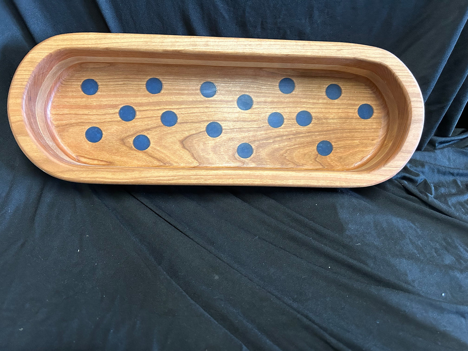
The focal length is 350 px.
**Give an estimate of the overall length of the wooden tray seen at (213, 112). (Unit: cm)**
51.0 cm

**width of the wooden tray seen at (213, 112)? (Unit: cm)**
17.7 cm

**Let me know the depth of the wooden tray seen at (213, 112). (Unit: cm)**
44.0 cm

